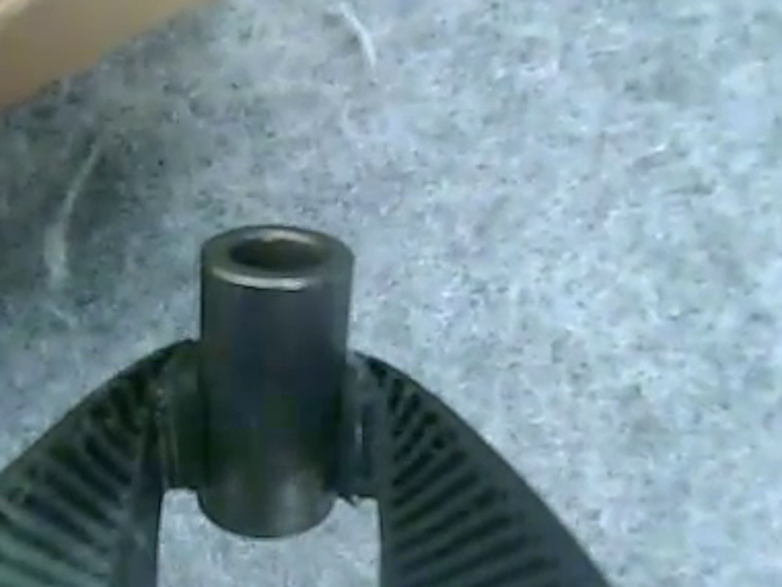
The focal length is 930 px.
Tell me the width of the smooth black cylindrical sleeve located at 276,285 in the real world. I need it in centimetres. Reply in plain English.
Answer:
To grasp the smooth black cylindrical sleeve located at 276,285, the gripper must open about 1.8 cm.
Okay, and how long is the smooth black cylindrical sleeve located at 276,285 (centimetres)? Reply in plain English.
Answer:
The estimate for the length of the smooth black cylindrical sleeve located at 276,285 is 3.9 cm.
